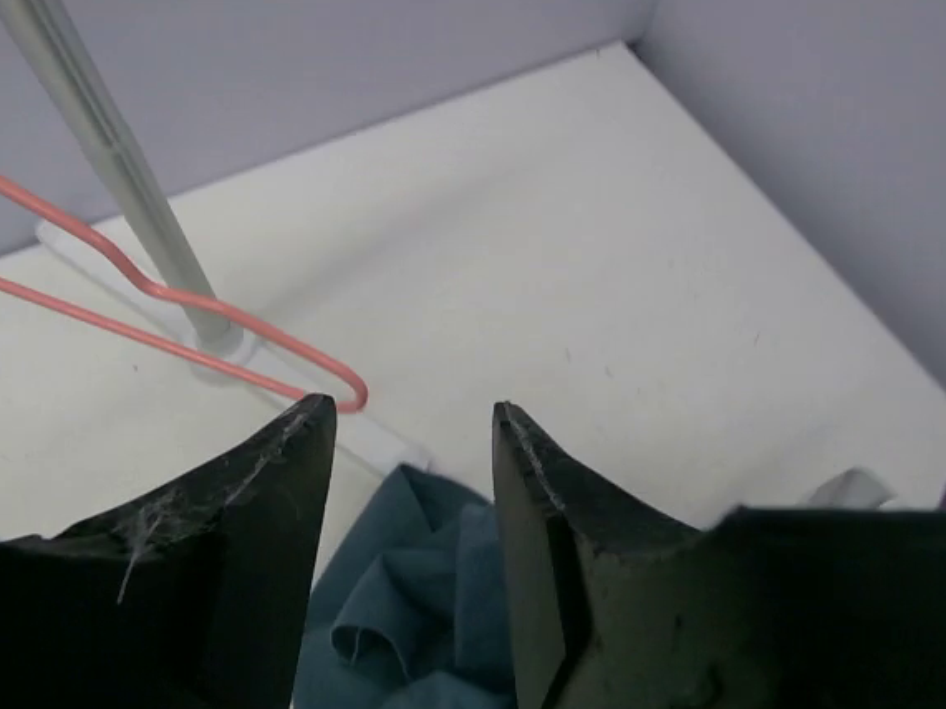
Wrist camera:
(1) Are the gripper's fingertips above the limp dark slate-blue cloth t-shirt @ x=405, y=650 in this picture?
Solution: yes
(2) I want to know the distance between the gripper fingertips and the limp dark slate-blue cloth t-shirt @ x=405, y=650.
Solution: 28.5 cm
